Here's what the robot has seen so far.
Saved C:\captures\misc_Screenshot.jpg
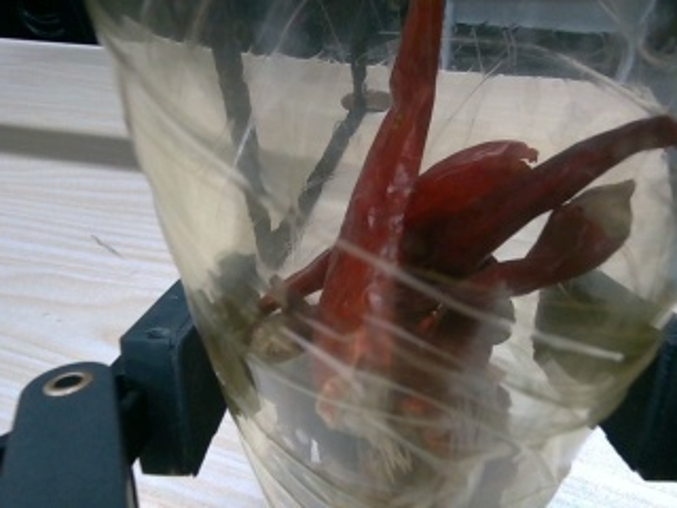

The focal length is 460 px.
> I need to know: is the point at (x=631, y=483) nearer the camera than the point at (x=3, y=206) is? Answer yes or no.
Yes.
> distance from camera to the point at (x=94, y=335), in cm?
The distance from the camera to the point at (x=94, y=335) is 21.7 cm.
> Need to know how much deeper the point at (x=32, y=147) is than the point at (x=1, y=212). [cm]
How much farther the point at (x=32, y=147) is than the point at (x=1, y=212) from the camera: 6.4 cm.
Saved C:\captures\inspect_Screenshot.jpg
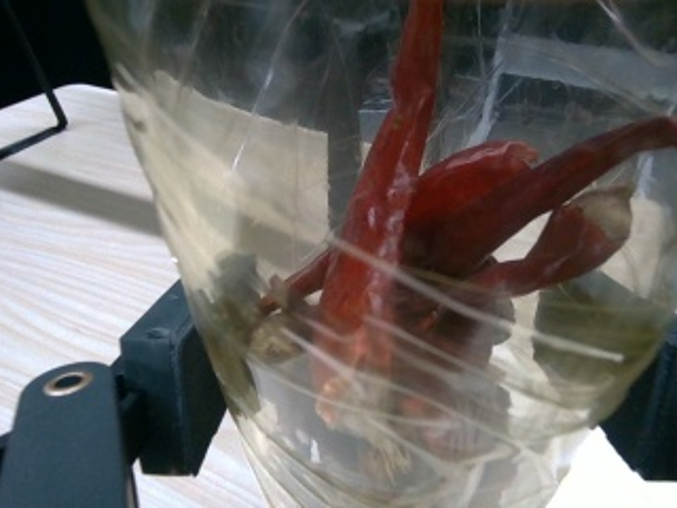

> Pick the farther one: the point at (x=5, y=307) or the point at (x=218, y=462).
Comparing how far the point at (x=5, y=307) and the point at (x=218, y=462) are from the camera, the farther is the point at (x=5, y=307).
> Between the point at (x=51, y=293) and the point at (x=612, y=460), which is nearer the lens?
Comparing the point at (x=612, y=460) with the point at (x=51, y=293), the nearer to the camera is the point at (x=612, y=460).
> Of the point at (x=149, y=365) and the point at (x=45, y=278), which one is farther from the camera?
Checking the point at (x=45, y=278) against the point at (x=149, y=365), the farther from the camera turns out to be the point at (x=45, y=278).
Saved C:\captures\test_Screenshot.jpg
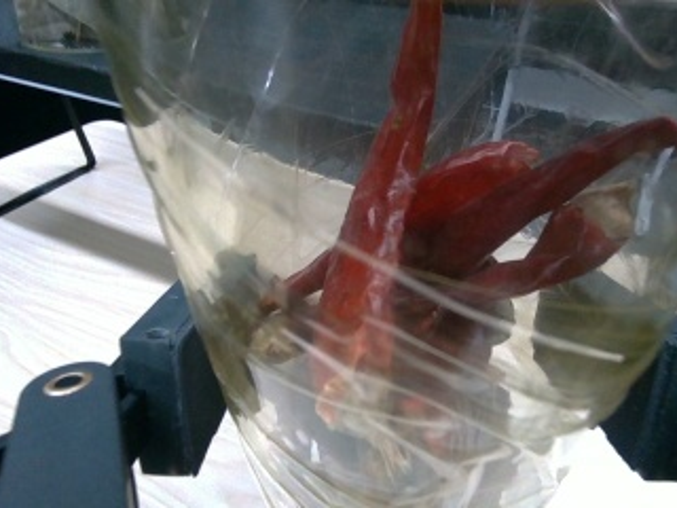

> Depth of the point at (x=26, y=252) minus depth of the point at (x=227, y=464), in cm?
The point at (x=26, y=252) is farther from the camera than the point at (x=227, y=464) by 15.8 cm.
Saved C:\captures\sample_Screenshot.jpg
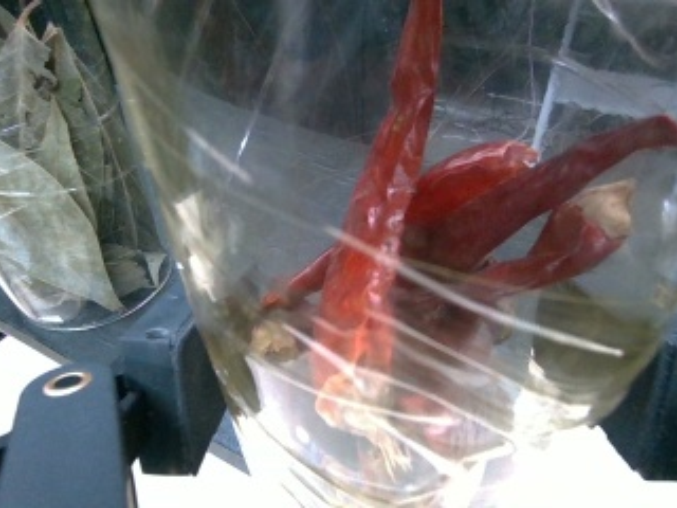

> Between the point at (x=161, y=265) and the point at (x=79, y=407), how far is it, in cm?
Straight-line distance, the point at (x=79, y=407) to the point at (x=161, y=265): 15.5 cm.
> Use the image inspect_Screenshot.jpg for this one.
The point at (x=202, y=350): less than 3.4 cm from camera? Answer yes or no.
No.
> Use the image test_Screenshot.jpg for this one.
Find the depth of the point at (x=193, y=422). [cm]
Measured from the camera, the point at (x=193, y=422) is 7.5 cm away.
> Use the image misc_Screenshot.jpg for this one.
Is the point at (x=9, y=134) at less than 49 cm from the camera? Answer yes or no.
Yes.
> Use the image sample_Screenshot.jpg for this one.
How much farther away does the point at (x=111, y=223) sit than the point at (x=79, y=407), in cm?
With the point at (x=79, y=407) set to zero depth, the point at (x=111, y=223) sits at 11.5 cm.
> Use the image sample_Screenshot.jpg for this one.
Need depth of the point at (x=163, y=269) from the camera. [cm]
The point at (x=163, y=269) appears at a camera distance of 20.8 cm.
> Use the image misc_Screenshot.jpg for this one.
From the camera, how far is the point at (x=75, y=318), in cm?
The camera is separated from the point at (x=75, y=318) by 22.6 cm.
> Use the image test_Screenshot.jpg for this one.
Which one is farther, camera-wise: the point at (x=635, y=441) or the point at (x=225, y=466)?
Measured from the camera, the farther of the point at (x=635, y=441) and the point at (x=225, y=466) is the point at (x=225, y=466).
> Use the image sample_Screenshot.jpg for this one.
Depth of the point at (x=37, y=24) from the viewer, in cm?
By my estimate, the point at (x=37, y=24) is 14.2 cm from the camera.
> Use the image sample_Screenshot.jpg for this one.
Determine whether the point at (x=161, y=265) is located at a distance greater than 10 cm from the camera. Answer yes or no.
Yes.
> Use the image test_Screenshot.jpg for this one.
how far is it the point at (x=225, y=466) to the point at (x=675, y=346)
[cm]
In the real scene, the point at (x=225, y=466) and the point at (x=675, y=346) are separated by 27.2 cm, point to point.
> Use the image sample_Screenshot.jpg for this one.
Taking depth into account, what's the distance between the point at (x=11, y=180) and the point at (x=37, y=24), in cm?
Straight-line distance, the point at (x=11, y=180) to the point at (x=37, y=24): 5.0 cm.
